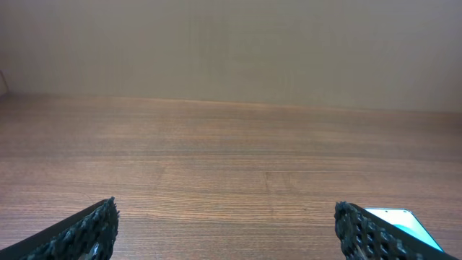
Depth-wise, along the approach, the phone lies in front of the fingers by 158 millimeters.
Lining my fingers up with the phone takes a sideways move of 224 millimeters to the right.
